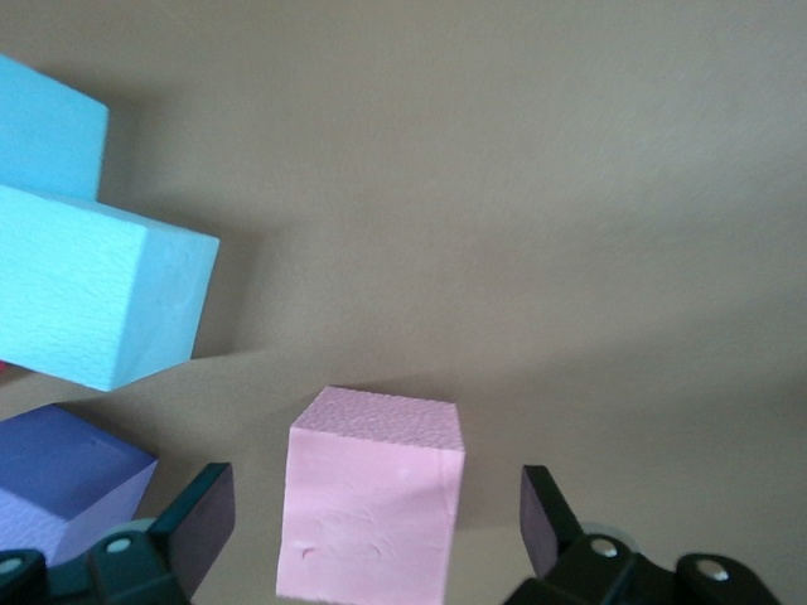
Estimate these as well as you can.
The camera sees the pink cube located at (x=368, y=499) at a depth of 17cm.
